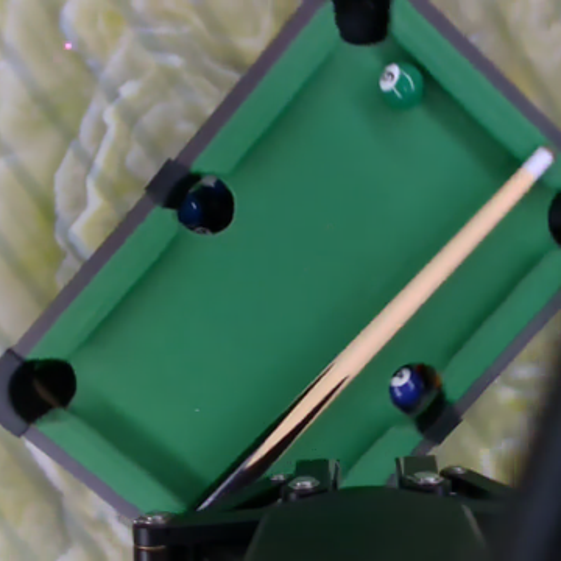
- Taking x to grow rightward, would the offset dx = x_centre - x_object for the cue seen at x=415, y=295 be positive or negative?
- Negative.
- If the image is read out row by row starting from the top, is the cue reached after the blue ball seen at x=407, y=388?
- No.
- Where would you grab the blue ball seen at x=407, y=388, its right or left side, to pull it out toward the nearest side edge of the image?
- Right.
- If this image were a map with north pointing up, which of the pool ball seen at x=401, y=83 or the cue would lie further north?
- The pool ball.
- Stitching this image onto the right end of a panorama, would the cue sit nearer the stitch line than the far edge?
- No.
